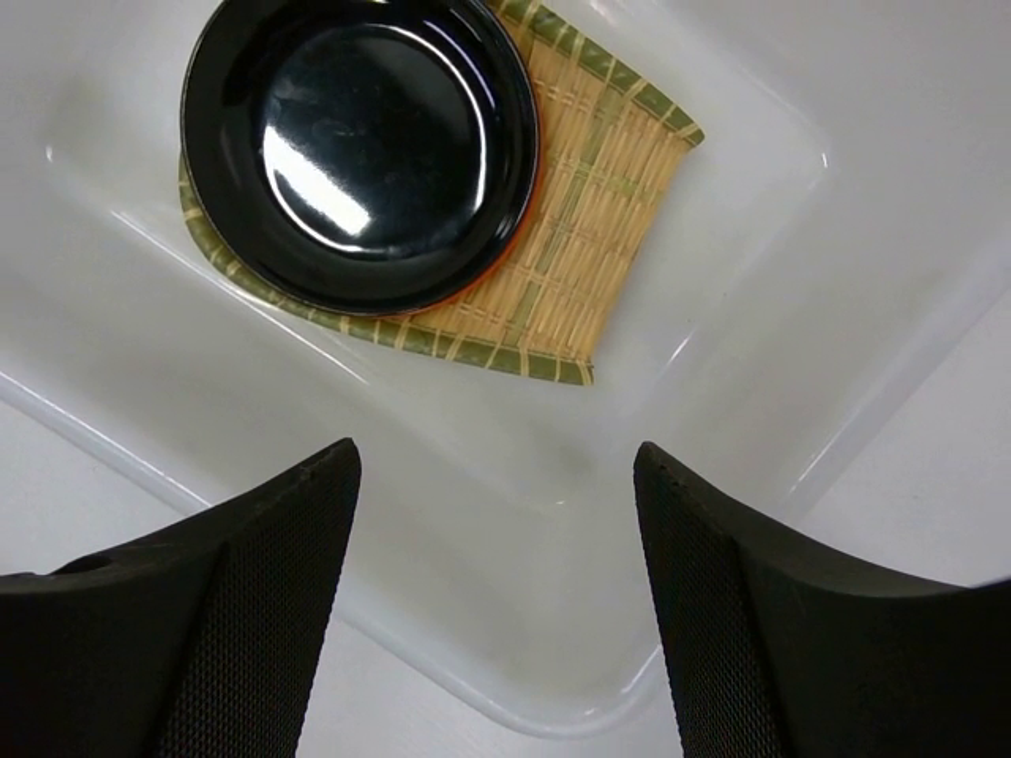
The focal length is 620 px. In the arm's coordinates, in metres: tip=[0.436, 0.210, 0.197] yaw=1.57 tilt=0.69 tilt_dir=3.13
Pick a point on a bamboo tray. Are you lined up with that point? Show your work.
Bamboo tray: at (593, 206)
Going straight down, the gripper lands at: (507, 361)
Offset right in the image ≈ 0.039 m
Offset up in the image ≈ 0.071 m
Image right, in the arm's axes = (cos(yaw), sin(yaw)) = (cos(1.57), sin(1.57)) = (0.001, 1.000)
Image up, in the arm's axes = (-sin(yaw), cos(yaw)) = (-1.000, 0.001)
Move = offset right × image right + offset up × image up = 0.039 × (0.001, 1.000) + 0.071 × (-1.000, 0.001) = (-0.071, 0.039) m
New position = tip + move = (0.436, 0.210) + (-0.071, 0.039) = (0.365, 0.249) m
Distance to move = √((-0.071)² + 0.039²) = 0.081 m
Lined up (within 0.02 m)? 0.081 ≥ 0.02, so no
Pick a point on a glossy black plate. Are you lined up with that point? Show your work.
Glossy black plate: at (360, 146)
Going straight down, the gripper lands at: (507, 361)
Offset right in the image ≈ -0.064 m
Offset up in the image ≈ 0.096 m
Image right, in the arm's axes = (cos(yaw), sin(yaw)) = (cos(1.57), sin(1.57)) = (0.001, 1.000)
Image up, in the arm's axes = (-sin(yaw), cos(yaw)) = (-1.000, 0.001)
Move = offset right × image right + offset up × image up = -0.064 × (0.001, 1.000) + 0.096 × (-1.000, 0.001) = (-0.096, -0.064) m
New position = tip + move = (0.436, 0.210) + (-0.096, -0.064) = (0.340, 0.146) m
Distance to move = √((-0.096)² + (-0.064)²) = 0.115 m
Lined up (within 0.02 m)? 0.115 ≥ 0.02, so no
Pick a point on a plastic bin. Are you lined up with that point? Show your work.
Plastic bin: at (474, 521)
Going straight down, the gripper lands at: (507, 361)
Offset right in the image ≈ -0.018 m
Offset up in the image ≈ -0.089 m
Image right, in the arm's axes = (cos(yaw), sin(yaw)) = (cos(1.57), sin(1.57)) = (0.001, 1.000)
Image up, in the arm's axes = (-sin(yaw), cos(yaw)) = (-1.000, 0.001)
Move = offset right × image right + offset up × image up = -0.018 × (0.001, 1.000) + (-0.089) × (-1.000, 0.001) = (0.089, -0.018) m
New position = tip + move = (0.436, 0.210) + (0.089, -0.018) = (0.525, 0.192) m
Distance to move = √(0.089² + (-0.018)²) = 0.091 m
Lined up (within 0.02 m)? 0.091 ≥ 0.02, so no
